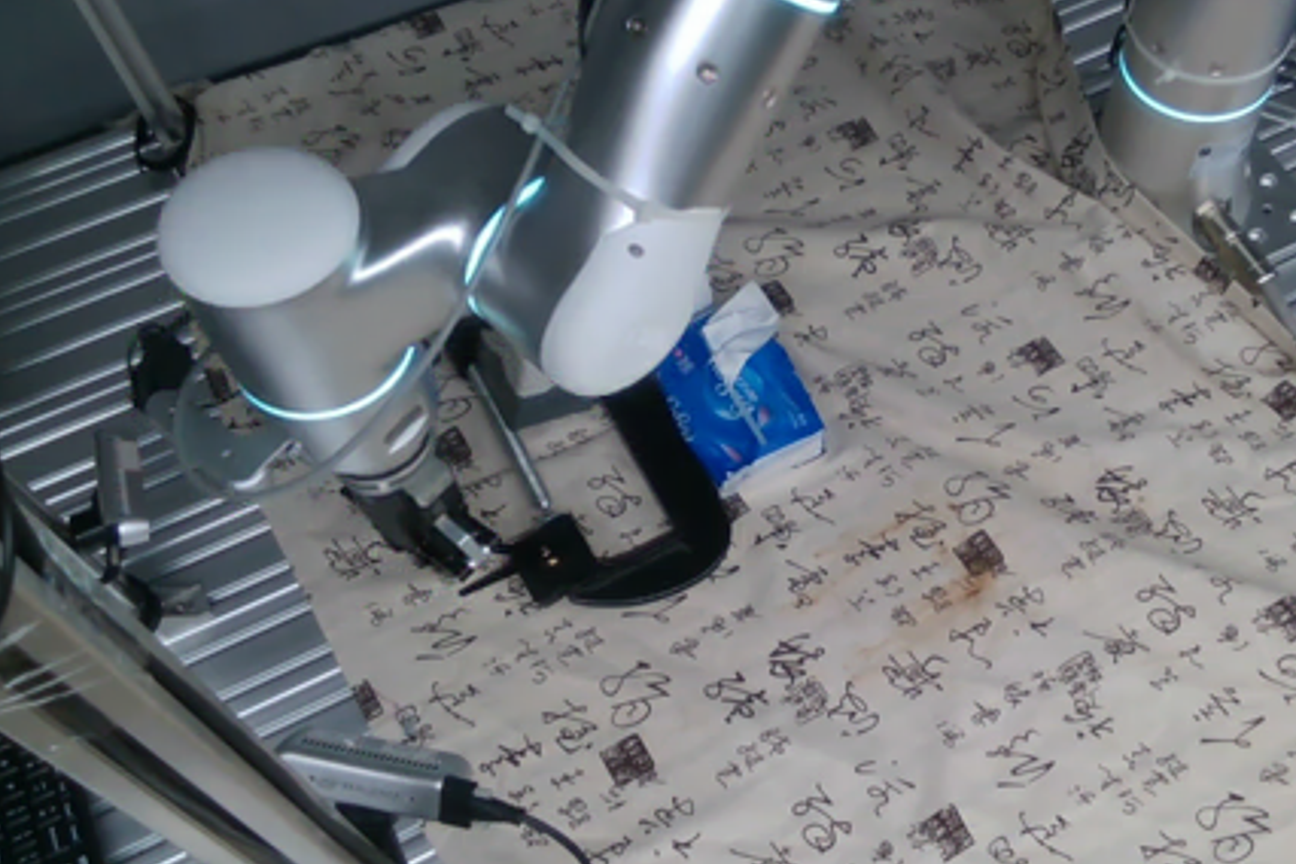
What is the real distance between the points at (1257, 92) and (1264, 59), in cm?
4.3
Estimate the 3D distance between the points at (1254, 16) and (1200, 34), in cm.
4.1
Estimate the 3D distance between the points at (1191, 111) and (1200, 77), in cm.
3.6
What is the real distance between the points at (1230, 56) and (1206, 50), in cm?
1.9
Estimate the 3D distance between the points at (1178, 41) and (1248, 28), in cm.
5.2
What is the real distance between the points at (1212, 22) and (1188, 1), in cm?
2.3
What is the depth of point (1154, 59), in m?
1.071
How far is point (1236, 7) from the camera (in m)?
0.996
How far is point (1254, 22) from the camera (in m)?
1.009
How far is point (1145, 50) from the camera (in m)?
1.075
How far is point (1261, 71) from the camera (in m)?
1.063
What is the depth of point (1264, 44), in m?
1.033
